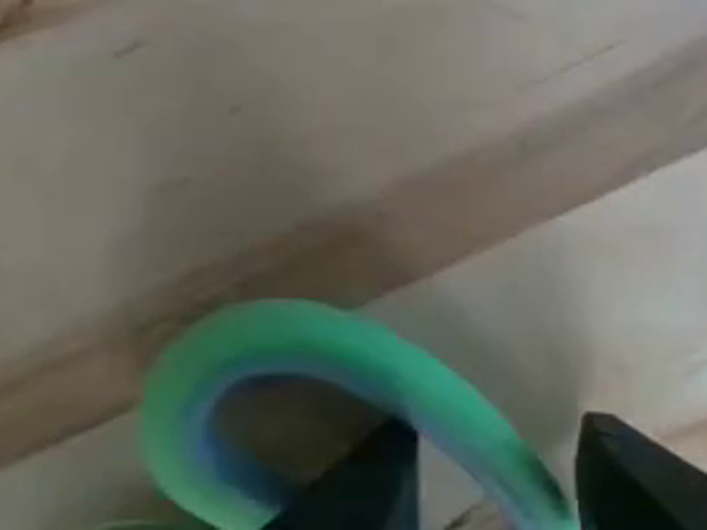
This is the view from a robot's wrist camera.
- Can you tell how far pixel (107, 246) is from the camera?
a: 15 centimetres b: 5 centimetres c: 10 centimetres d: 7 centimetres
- c: 10 centimetres
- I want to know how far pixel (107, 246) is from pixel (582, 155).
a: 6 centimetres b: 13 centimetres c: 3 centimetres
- a: 6 centimetres
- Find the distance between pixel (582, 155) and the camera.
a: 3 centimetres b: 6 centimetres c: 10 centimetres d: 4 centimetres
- c: 10 centimetres
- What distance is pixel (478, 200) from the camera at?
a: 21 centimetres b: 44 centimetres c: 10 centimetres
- c: 10 centimetres
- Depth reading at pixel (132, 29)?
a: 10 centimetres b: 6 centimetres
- a: 10 centimetres
